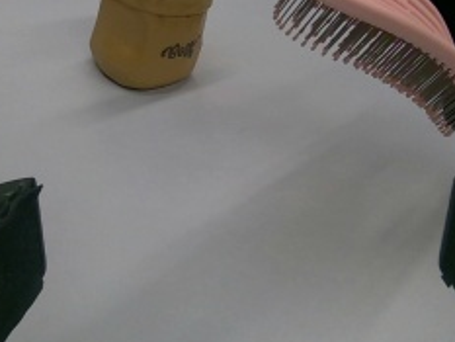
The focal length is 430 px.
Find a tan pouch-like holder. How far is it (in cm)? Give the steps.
Position in the image: (147, 36)
Endpoints: (101, 11), (202, 34)
Apparent span = sqrt((202 - 101)**2 + (34 - 11)**2) = 104 px
Actual span ~ 7.4 cm
Depth = focal length * actual span / apparent span = 430 * 7.4 / 104 = 30.6 cm
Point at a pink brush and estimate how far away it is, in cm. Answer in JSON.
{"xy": [354, 8], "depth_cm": 17.4}
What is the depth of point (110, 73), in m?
0.310
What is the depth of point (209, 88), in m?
0.346
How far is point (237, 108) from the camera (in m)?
0.333
